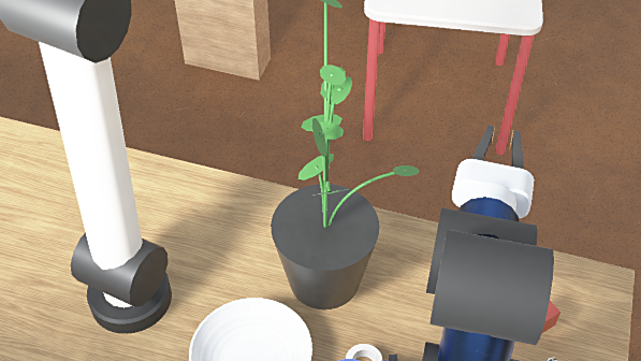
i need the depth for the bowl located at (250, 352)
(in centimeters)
Its depth is about 114.8 centimetres.
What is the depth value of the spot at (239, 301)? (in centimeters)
That's 116.2 centimetres.
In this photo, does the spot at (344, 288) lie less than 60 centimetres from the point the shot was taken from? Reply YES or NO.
NO
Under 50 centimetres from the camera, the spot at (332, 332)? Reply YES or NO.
NO
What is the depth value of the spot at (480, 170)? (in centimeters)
Its depth is about 110.3 centimetres.
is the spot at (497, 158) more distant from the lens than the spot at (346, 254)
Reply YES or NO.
YES
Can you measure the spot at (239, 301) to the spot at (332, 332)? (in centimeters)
They're about 13.8 centimetres apart.
